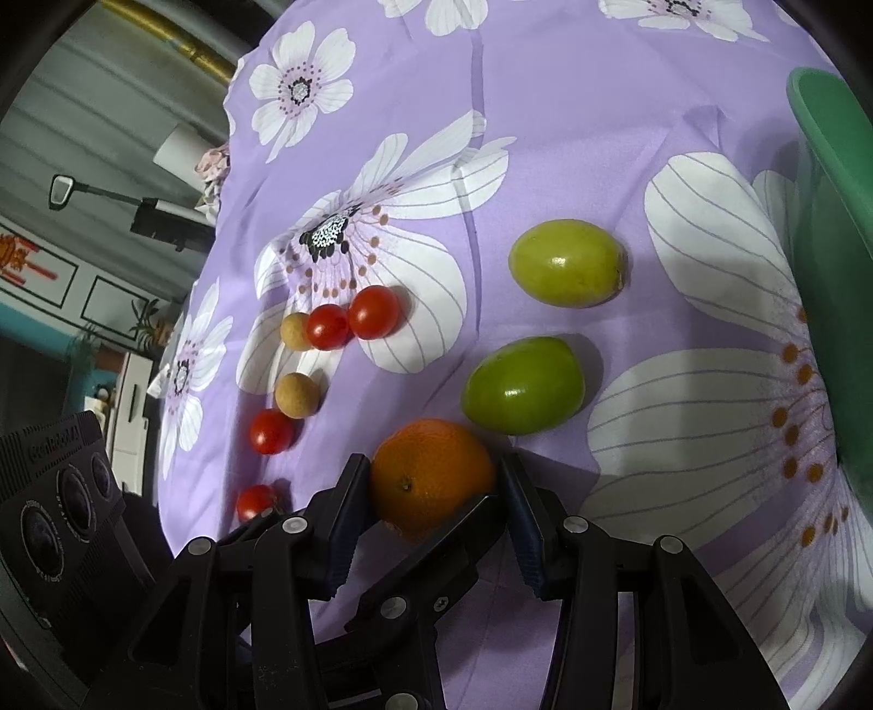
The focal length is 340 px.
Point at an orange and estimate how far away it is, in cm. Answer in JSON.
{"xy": [431, 475], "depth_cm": 10.1}
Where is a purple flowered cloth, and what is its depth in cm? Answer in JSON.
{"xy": [573, 110], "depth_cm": 15.0}
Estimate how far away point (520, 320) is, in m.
0.14
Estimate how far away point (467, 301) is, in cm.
15.9
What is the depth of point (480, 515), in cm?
9.2
